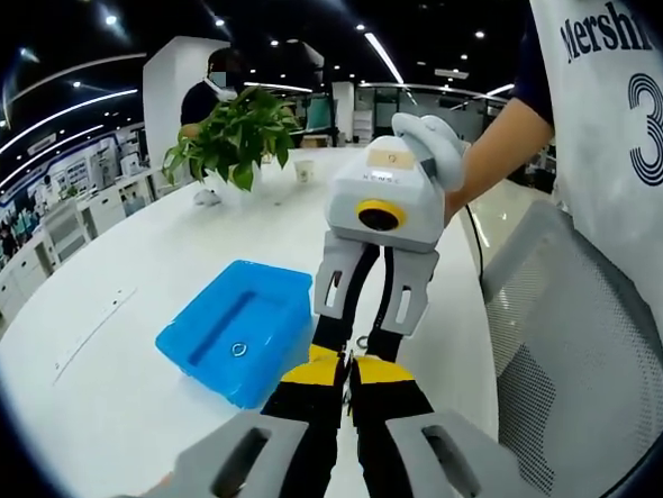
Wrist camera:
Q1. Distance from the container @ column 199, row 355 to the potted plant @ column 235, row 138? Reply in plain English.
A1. A straight line from the potted plant @ column 235, row 138 to the container @ column 199, row 355 would be 44.4 cm long.

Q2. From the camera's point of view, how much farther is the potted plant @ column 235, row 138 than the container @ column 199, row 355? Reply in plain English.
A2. The depth of the potted plant @ column 235, row 138 exceeds that of the container @ column 199, row 355 by 23.5 cm.

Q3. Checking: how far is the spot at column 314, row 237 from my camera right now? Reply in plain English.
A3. Measured from the camera, the spot at column 314, row 237 is 47.1 cm away.

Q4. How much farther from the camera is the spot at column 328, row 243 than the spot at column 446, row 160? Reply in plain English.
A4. The difference in camera distance, the spot at column 328, row 243 minus the spot at column 446, row 160, is 6.4 cm.

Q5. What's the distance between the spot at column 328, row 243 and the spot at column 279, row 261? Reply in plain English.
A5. The direct distance between the spot at column 328, row 243 and the spot at column 279, row 261 works out to 24.3 cm.

